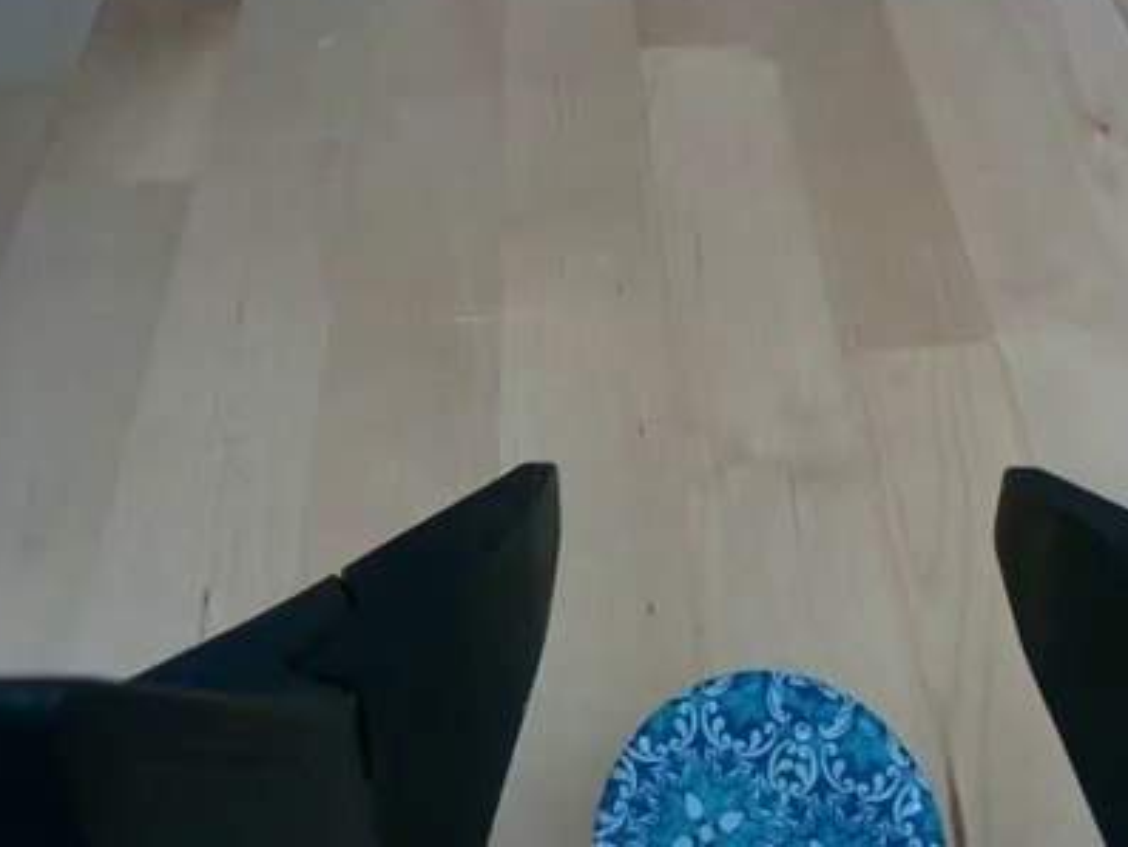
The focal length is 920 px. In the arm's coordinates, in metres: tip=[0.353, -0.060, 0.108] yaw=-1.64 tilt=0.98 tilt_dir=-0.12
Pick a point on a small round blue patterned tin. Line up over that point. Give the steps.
Small round blue patterned tin: at (760, 763)
Going straight down, the gripper lands at: (714, 695)
Offset right in the image ~ 0.008 m
Offset up in the image ~ -0.011 m
Image right, in the arm's axes = (cos(yaw), sin(yaw)) = (cos(-1.64), sin(-1.64)) = (-0.069, -0.998)
Image up, in the arm's axes = (-sin(yaw), cos(yaw)) = (0.998, -0.069)
Move = offset right * image right + offset up * image up = 0.008 * (-0.069, -0.998) + (-0.011) * (0.998, -0.069) = (-0.012, -0.007) m
Goal = tip + move = (0.353, -0.060) + (-0.012, -0.007) = (0.341, -0.067) m
Length of the move = sqrt((-0.012)**2 + (-0.007)**2) = 0.014 m
Lined up before moving (within 0.02 m)? 0.014 < 0.02, so yes
